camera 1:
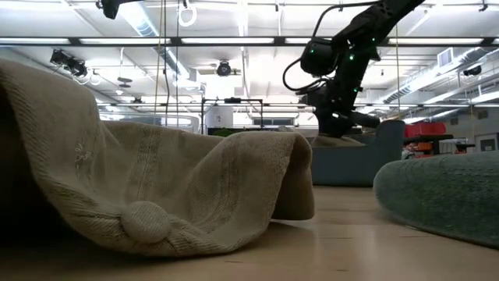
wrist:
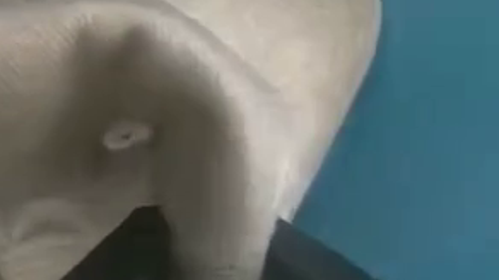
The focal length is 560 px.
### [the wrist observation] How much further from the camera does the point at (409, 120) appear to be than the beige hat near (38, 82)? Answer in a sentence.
The additional distance from the camera to the point at (409, 120), beyond the beige hat near (38, 82), is 11 centimetres.

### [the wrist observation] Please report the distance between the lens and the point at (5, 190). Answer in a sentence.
The point at (5, 190) appears at a camera distance of 9 centimetres.

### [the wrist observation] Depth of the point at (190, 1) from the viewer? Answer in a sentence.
The picture puts the point at (190, 1) at a depth of 10 centimetres.

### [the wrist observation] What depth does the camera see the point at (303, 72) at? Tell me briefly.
The point at (303, 72) is at a depth of 13 centimetres.

